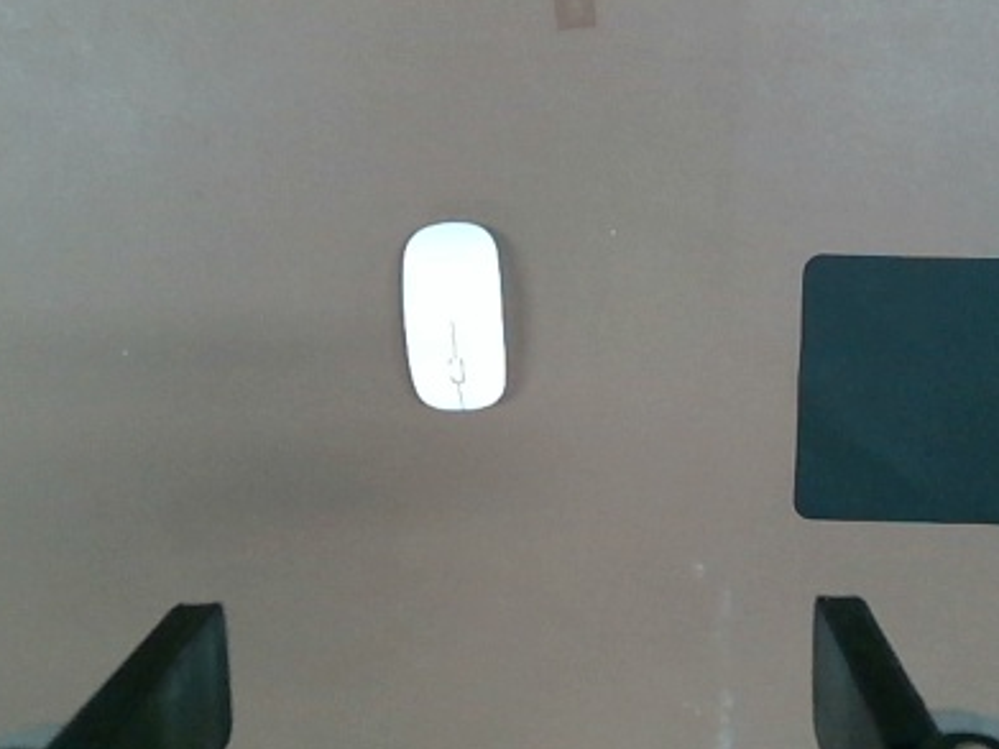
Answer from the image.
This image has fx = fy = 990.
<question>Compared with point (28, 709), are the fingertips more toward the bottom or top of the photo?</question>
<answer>Top.</answer>
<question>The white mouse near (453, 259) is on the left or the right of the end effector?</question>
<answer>Left.</answer>
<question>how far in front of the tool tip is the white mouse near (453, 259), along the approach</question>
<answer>420 mm.</answer>
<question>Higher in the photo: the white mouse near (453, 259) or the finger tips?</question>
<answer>The white mouse near (453, 259).</answer>
